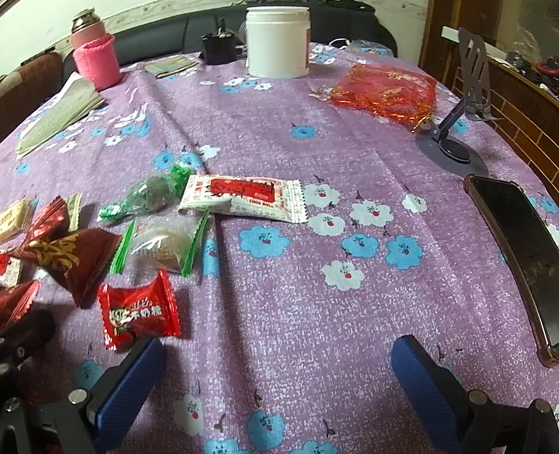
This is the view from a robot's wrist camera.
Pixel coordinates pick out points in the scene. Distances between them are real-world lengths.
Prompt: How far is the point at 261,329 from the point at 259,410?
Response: Around 36 mm

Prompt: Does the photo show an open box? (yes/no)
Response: No

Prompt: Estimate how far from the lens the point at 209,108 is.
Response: Around 262 mm

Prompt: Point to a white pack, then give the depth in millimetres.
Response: 245,197, 153 mm

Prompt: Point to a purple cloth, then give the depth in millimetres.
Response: 369,139, 221 mm

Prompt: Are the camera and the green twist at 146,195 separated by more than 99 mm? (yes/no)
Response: Yes

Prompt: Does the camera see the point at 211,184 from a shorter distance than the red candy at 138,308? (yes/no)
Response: No

